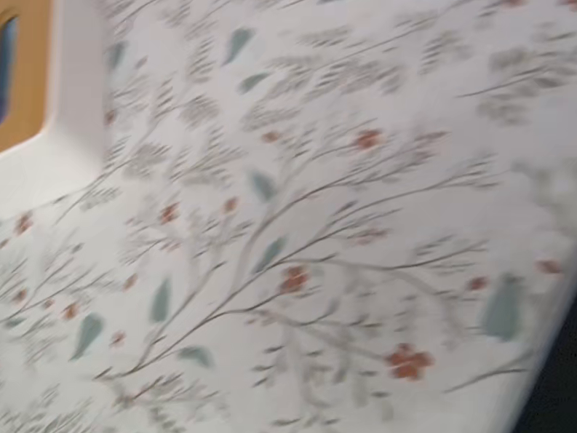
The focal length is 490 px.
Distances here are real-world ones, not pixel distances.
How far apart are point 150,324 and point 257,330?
0.234ft

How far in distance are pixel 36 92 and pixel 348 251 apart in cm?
23.0

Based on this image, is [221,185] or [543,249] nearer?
[543,249]

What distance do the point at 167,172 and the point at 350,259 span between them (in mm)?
143

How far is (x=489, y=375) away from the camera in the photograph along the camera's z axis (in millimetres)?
228

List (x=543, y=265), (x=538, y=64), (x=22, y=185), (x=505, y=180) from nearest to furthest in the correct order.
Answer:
1. (x=543, y=265)
2. (x=505, y=180)
3. (x=538, y=64)
4. (x=22, y=185)

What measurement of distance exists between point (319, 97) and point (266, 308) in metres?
0.130

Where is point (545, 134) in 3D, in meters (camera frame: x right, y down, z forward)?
(0.124, -0.035, 0.267)

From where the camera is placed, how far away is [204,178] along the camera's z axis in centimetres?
32.3

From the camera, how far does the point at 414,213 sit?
0.886 feet

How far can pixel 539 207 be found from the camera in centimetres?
25.3

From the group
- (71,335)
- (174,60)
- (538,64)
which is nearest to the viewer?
(538,64)

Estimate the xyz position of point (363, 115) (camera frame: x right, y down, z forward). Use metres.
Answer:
(0.041, -0.054, 0.305)

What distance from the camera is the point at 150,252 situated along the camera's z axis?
1.028 feet

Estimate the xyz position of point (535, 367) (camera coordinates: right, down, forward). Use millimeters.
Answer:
(107, 64, 224)

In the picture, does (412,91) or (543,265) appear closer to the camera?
(543,265)

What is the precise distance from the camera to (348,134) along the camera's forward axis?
302 mm

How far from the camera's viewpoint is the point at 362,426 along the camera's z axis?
0.233 metres

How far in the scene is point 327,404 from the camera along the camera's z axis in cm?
24.2

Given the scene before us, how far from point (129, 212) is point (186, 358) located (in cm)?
11.1

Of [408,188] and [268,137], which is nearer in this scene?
[408,188]

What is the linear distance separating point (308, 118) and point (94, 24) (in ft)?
0.694

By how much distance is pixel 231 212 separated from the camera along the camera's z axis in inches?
12.05
